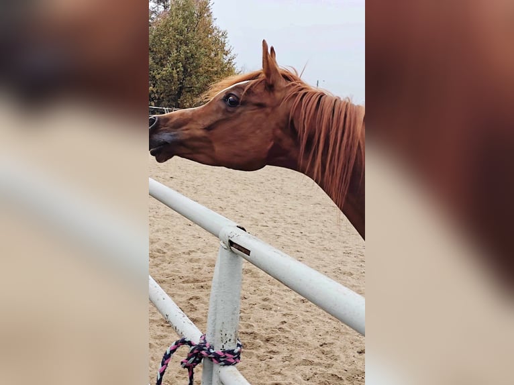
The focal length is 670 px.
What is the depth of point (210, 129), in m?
3.06
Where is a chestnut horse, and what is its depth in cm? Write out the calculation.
Location: (272, 133)
Edge pixels: (151, 117), (363, 153)
Size in the image = √((363 - 151)² + (153 - 117)²) = 215 px
True size ≈ 88.0 cm
Distance from the camera = focal length × true size / size in the image = 670 × 88.0 / 215 = 274.2 cm
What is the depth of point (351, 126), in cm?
238.5
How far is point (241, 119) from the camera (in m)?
2.91
